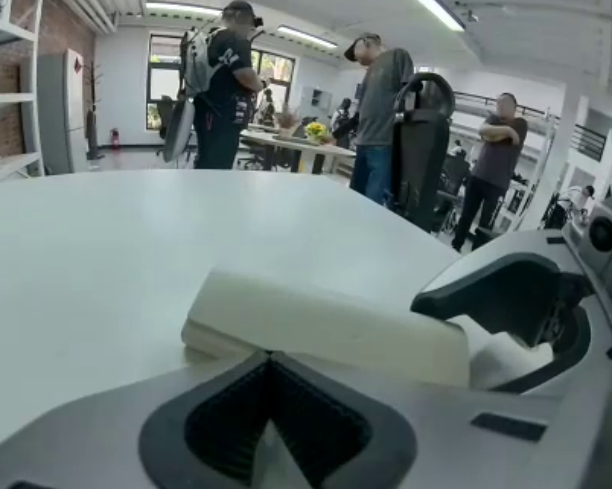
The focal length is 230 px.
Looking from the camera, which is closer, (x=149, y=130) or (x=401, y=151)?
(x=401, y=151)

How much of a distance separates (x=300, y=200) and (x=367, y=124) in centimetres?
137.9

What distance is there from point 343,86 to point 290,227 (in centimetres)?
652.2

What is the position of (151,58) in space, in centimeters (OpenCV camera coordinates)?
(-306.7, -397.7, 331.4)

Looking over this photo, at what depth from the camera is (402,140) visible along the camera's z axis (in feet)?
2.971

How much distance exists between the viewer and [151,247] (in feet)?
0.600

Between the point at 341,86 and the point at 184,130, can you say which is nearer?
the point at 184,130

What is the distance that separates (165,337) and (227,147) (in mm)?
1565

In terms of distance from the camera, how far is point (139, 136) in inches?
154.79

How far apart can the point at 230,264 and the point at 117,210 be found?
0.172m

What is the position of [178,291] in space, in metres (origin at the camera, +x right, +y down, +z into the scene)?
(-0.092, 0.035, 0.149)

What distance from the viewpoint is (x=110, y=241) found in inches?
6.73

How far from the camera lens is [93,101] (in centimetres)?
258.6

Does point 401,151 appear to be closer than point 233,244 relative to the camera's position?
No

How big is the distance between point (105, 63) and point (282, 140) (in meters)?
4.813

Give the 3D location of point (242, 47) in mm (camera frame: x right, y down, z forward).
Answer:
(-335, -1199, 1098)

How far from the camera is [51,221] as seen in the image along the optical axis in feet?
0.535

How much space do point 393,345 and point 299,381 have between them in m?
0.062

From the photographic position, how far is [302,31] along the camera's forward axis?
314.2 centimetres

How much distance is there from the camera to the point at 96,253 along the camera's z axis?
152 mm

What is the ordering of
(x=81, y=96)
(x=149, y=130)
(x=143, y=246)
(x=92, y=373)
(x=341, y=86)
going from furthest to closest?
(x=341, y=86) → (x=149, y=130) → (x=81, y=96) → (x=143, y=246) → (x=92, y=373)

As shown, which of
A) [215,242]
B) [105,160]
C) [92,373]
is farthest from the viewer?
[105,160]

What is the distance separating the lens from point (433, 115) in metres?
0.606
